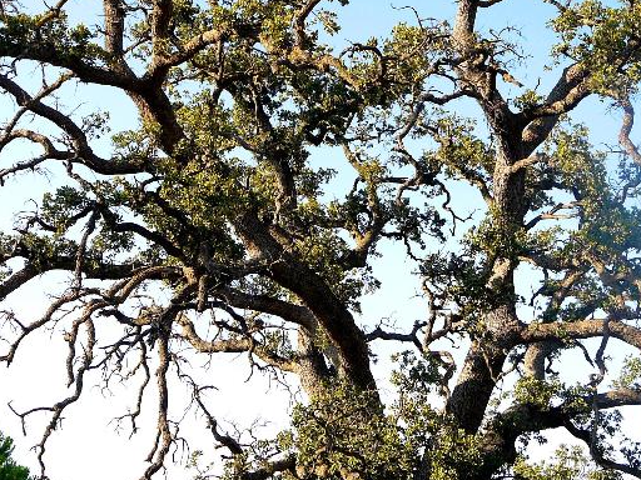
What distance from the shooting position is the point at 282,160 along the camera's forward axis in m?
11.5

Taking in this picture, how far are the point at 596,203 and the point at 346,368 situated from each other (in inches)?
168

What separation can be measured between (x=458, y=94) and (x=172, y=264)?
4756 mm

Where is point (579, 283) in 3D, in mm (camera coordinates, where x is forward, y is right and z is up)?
(11726, 3702, -612)

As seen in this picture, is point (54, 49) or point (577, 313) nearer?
point (54, 49)

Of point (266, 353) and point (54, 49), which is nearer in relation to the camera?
point (54, 49)

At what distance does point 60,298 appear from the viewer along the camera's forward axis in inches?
376

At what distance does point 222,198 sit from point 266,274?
1.60 m

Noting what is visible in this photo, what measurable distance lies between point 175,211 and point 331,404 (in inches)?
118

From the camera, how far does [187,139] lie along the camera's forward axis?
10234 mm

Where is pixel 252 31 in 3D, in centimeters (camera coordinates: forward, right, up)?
(1042, -87, 266)

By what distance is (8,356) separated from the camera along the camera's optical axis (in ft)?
31.2

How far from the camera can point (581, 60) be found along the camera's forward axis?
1059 cm

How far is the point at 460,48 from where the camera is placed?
38.4 feet

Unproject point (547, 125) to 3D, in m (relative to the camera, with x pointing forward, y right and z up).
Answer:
(12.16, 3.42, 1.72)

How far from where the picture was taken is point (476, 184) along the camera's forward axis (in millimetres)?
12125

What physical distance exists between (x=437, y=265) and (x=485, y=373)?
1.70 meters

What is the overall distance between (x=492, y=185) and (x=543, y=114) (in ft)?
4.17

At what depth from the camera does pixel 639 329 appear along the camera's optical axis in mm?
10770

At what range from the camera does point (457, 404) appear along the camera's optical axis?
1152 centimetres
